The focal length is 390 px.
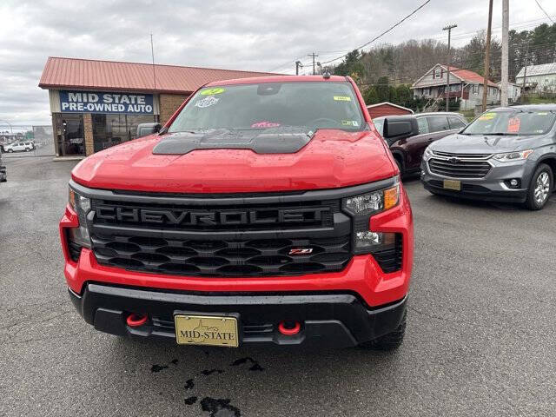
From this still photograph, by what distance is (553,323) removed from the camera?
9.60 ft

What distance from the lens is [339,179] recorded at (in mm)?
1861

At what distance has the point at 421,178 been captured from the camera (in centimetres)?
750

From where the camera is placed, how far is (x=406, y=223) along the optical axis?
6.58 feet

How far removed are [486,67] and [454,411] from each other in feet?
73.3

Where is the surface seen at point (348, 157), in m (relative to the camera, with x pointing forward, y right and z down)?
(2.02, 0.36, -0.26)

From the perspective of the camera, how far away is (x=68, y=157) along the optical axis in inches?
837

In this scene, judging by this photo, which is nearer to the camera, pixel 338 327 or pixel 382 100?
pixel 338 327

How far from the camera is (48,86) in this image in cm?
1991

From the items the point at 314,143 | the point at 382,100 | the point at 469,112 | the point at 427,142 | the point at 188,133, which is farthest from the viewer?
the point at 469,112

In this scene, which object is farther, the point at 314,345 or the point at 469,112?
the point at 469,112

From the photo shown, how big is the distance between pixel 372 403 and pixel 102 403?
1482mm

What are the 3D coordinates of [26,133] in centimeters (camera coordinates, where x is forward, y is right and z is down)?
(5938, -3784, -1131)

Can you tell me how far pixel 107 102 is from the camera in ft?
71.4

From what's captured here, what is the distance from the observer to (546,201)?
7.07 metres

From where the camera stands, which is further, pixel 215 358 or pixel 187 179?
pixel 215 358

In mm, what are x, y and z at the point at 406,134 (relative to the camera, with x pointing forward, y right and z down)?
(3564, 1157, -671)

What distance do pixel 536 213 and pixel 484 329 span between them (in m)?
4.58

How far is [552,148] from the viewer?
21.6ft

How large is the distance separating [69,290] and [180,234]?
2.77 feet

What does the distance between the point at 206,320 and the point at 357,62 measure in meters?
62.0

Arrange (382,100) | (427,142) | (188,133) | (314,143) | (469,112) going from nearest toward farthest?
1. (314,143)
2. (188,133)
3. (427,142)
4. (382,100)
5. (469,112)

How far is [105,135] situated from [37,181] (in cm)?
1093
